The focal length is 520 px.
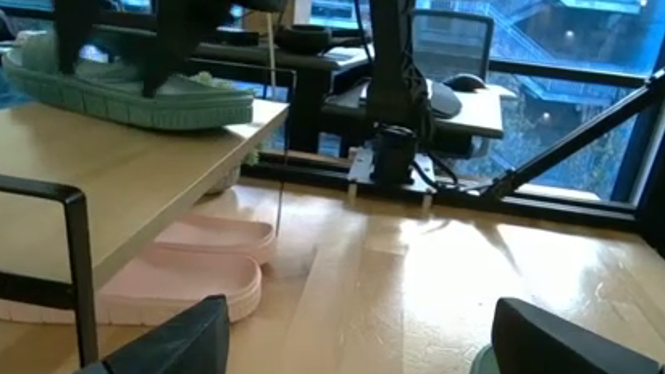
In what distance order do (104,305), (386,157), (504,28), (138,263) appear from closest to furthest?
(104,305) → (138,263) → (386,157) → (504,28)

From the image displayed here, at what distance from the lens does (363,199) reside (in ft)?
2.51

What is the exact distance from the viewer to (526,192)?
818 mm

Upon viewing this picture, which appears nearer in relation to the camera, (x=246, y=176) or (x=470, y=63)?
(x=246, y=176)

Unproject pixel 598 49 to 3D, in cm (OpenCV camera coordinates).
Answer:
(148.3, -76.7, 302.1)

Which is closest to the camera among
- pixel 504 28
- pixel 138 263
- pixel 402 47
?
pixel 138 263

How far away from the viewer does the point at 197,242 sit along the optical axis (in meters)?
0.52

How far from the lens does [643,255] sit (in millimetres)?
684

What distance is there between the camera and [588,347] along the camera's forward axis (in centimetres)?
7.9

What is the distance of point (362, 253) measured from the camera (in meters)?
0.59

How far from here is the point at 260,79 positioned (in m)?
1.13

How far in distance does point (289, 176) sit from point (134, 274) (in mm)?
385

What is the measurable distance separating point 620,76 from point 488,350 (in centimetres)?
318.2

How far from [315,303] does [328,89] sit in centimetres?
71.6

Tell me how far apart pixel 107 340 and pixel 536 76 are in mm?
3077

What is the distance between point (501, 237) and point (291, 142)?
0.59 m

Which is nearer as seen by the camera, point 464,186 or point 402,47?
point 402,47

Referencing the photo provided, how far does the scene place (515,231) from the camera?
71.4 cm

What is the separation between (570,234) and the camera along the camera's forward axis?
0.73 metres

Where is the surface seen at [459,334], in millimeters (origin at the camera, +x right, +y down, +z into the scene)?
(111, 130, 454)

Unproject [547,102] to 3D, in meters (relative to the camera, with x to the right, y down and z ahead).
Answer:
(1.246, -0.486, 3.106)

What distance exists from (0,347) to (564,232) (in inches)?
26.54

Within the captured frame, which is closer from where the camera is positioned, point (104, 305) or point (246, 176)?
point (104, 305)
